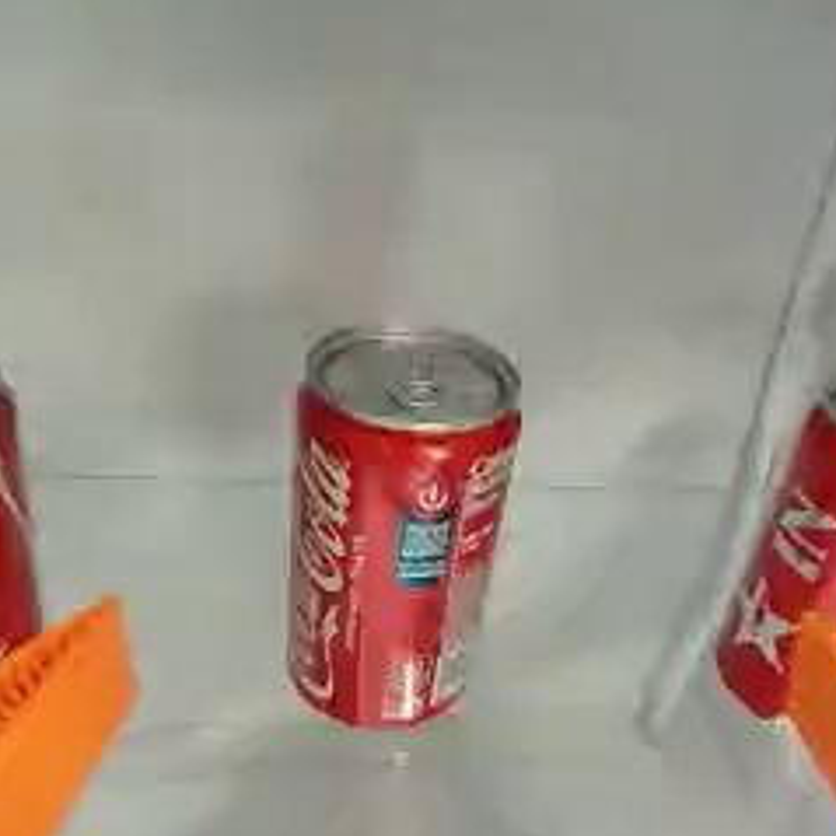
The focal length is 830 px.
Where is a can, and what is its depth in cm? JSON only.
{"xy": [411, 418], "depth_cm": 19.1}
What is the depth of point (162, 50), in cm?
26.8
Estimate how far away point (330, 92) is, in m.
0.283
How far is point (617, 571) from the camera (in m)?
0.415
